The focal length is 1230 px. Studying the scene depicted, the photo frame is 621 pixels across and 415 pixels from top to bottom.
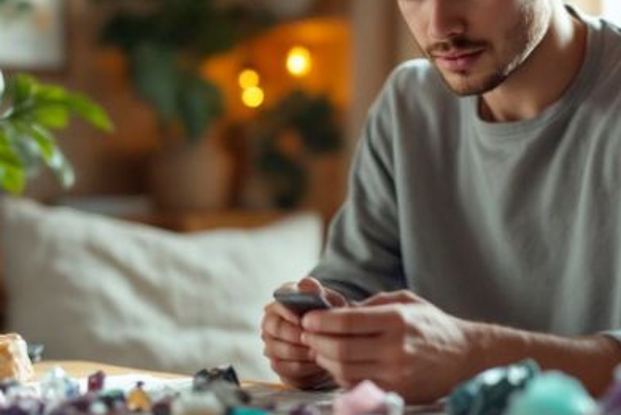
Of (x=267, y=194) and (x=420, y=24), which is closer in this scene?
(x=420, y=24)

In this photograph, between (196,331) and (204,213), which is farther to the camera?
(204,213)

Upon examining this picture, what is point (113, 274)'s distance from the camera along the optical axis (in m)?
2.75

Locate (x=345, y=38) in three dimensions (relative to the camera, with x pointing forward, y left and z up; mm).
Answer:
(3655, -104, 503)

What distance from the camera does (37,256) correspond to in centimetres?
272

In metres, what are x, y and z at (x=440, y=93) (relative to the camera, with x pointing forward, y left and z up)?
(1.82, -0.19, 0.17)

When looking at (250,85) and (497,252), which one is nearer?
(497,252)

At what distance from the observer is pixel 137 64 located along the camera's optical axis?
11.1 feet

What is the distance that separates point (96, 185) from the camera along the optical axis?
3.63 m

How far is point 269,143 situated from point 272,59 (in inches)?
16.9

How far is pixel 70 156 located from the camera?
357 cm

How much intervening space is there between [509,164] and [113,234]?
4.40 feet

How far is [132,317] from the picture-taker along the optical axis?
8.92 feet

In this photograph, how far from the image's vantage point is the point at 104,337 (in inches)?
105

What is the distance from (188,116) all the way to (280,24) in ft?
1.49

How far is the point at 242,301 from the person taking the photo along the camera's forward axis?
9.25 feet

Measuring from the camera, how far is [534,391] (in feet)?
2.49

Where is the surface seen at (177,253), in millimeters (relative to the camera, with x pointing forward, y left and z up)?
(2800, 300, -103)

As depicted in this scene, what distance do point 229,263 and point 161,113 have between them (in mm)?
685

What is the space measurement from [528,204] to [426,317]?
57cm

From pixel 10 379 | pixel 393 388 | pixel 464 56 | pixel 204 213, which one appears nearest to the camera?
pixel 393 388

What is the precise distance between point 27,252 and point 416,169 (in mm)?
1232

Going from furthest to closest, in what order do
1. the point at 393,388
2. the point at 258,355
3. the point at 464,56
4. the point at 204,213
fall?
the point at 204,213, the point at 258,355, the point at 464,56, the point at 393,388
